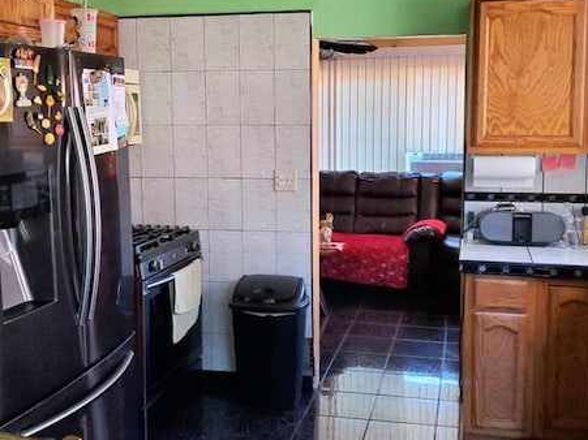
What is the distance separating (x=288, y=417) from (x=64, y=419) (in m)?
1.58

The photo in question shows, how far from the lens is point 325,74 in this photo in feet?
25.7

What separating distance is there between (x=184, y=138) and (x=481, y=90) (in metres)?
1.62

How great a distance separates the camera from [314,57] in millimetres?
3997

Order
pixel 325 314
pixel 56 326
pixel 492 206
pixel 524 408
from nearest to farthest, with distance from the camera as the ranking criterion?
pixel 56 326
pixel 524 408
pixel 492 206
pixel 325 314

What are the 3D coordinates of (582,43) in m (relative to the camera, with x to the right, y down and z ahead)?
(1.26, -0.77, 3.35)

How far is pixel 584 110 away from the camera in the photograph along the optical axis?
11.1ft

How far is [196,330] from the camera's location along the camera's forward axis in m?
4.19

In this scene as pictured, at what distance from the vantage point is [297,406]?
3931mm

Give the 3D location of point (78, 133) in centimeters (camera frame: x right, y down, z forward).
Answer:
(-70, -28, 250)

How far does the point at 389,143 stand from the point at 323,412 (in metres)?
4.33

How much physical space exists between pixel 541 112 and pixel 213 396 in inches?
86.7

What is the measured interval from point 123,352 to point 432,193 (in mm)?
4486

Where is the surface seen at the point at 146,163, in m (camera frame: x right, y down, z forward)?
(-0.82, -0.31, 4.25)

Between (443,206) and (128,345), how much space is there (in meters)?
4.45

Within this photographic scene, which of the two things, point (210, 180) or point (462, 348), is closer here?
point (462, 348)

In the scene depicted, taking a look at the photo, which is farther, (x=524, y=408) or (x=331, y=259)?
(x=331, y=259)

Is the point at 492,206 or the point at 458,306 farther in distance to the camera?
the point at 458,306

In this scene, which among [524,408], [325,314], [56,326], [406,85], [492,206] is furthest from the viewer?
[406,85]

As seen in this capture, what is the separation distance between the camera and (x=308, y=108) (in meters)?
3.99

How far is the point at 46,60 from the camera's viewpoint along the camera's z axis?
2382 millimetres

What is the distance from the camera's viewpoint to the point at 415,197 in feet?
22.6

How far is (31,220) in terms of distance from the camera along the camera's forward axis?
7.61ft
